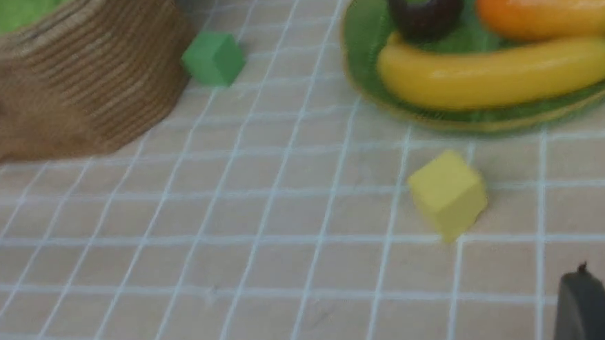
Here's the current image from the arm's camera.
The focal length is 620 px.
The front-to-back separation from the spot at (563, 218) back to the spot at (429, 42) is 13.7 centimetres.
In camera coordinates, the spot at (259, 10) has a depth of 63.5 centimetres.
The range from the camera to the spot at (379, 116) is 47.6 centimetres.
